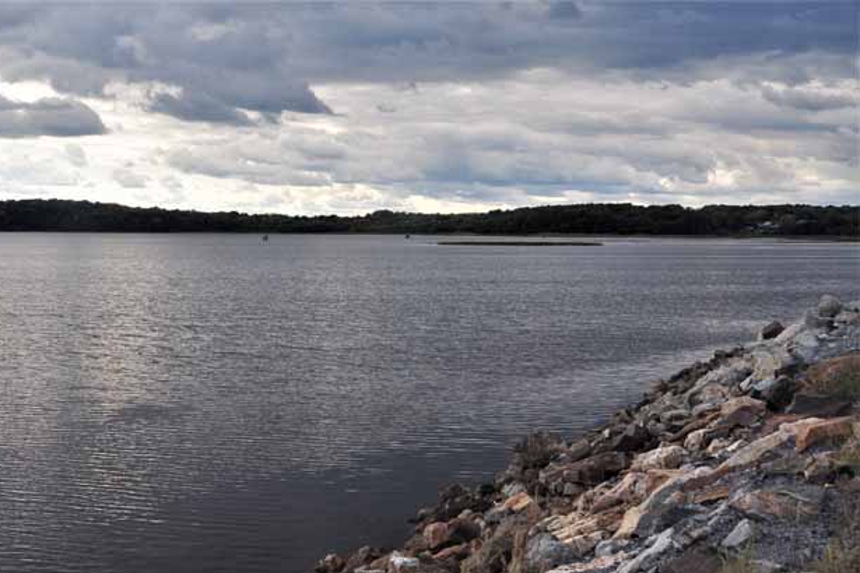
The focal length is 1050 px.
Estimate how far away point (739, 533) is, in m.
7.87
